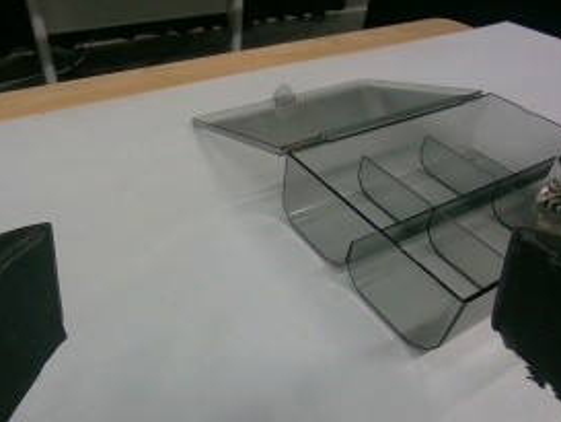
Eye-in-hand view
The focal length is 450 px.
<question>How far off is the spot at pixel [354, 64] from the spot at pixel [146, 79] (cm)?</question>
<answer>Approx. 21.6 centimetres</answer>
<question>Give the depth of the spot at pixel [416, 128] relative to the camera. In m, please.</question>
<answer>Approx. 0.314 metres</answer>
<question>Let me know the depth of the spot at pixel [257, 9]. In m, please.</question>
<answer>Approx. 2.408 metres</answer>
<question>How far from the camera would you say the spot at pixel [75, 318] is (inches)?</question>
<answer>Approx. 8.0 inches</answer>
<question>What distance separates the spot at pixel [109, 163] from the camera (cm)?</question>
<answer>Approx. 30.2 centimetres</answer>
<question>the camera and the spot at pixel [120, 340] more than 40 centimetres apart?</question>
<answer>Nope</answer>
